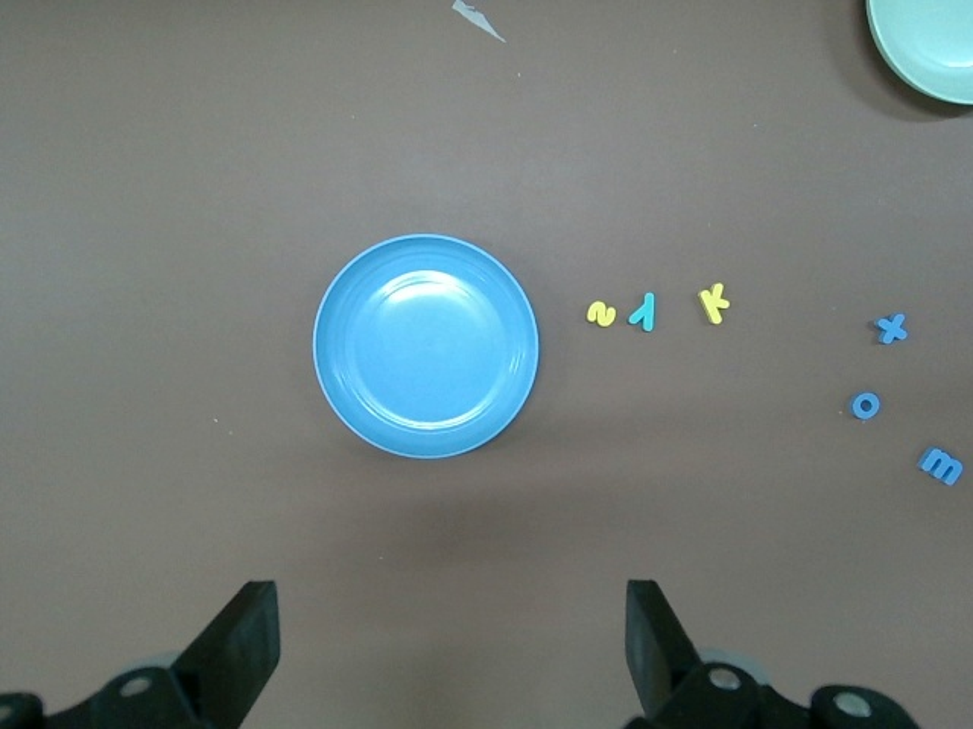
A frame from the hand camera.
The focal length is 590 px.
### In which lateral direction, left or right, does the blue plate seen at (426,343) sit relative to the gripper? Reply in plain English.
It's left for the blue plate seen at (426,343).

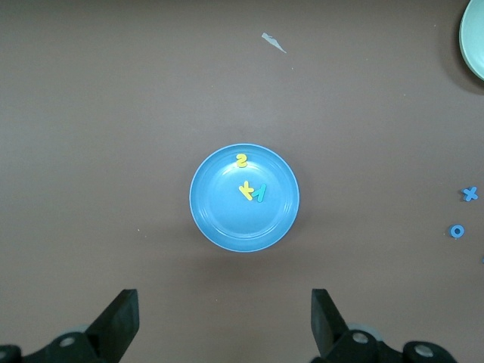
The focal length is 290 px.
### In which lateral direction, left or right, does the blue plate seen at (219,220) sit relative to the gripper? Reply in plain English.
It's left for the blue plate seen at (219,220).

